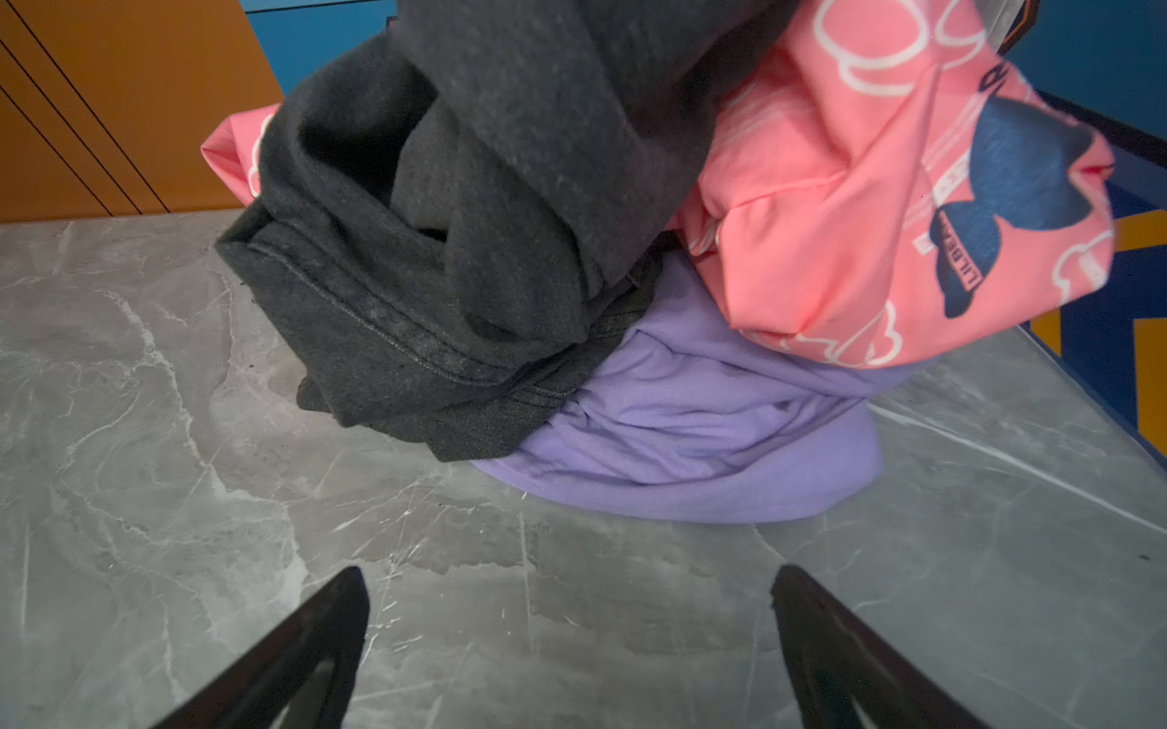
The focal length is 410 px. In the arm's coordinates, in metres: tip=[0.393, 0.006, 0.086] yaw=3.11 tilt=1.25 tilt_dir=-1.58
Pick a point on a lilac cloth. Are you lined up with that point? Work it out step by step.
Lilac cloth: pixel (711, 429)
Spot straight below the gripper: (582, 660)
Error right in the picture ≈ 0.062 m
Error up in the picture ≈ 0.076 m
Picture right, in the arm's axes = (cos(yaw), sin(yaw)) = (cos(3.11), sin(3.11)) = (-1.000, 0.032)
Picture up, in the arm's axes = (-sin(yaw), cos(yaw)) = (-0.032, -1.000)
Move = error right × picture right + error up × picture up = 0.062 × (-1.000, 0.032) + 0.076 × (-0.032, -1.000) = (-0.064, -0.074) m
New position = tip + move = (0.393, 0.006) + (-0.064, -0.074) = (0.329, -0.068) m
Length of the move = √((-0.064)² + (-0.074)²) = 0.098 m
Lined up (within 0.02 m)? 0.098 ≥ 0.02, so no
